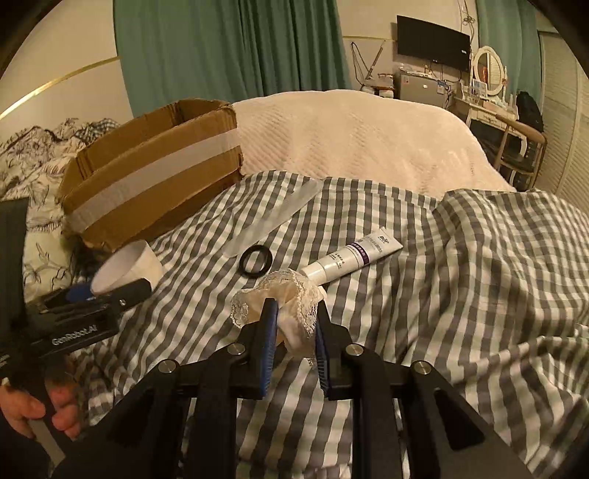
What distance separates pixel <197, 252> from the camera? The camera sees pixel <197, 252> at a depth of 26.0 cm.
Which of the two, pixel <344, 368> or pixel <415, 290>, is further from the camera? Between pixel <415, 290> and pixel <344, 368>, the one that lies farther from the camera is pixel <415, 290>.
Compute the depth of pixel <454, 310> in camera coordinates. From where the picture was taken, pixel <454, 310> is about 12.2 cm away.
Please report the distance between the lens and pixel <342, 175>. In this image, the depth of pixel <342, 175> is roughly 32.4 cm.
